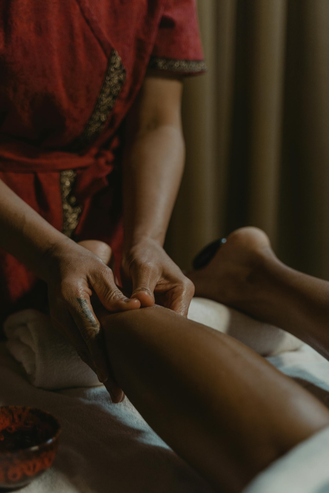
Question: distance camera the white towel at (72, 371)
Answer: 101.6 centimeters.

Question: distance camera pixel (32, 297)
Answer: 125.5 centimeters.

Question: distance camera pixel (55, 133)
Answer: 119.7 centimeters.

Question: distance camera pixel (79, 125)
Answer: 121.2 centimeters.

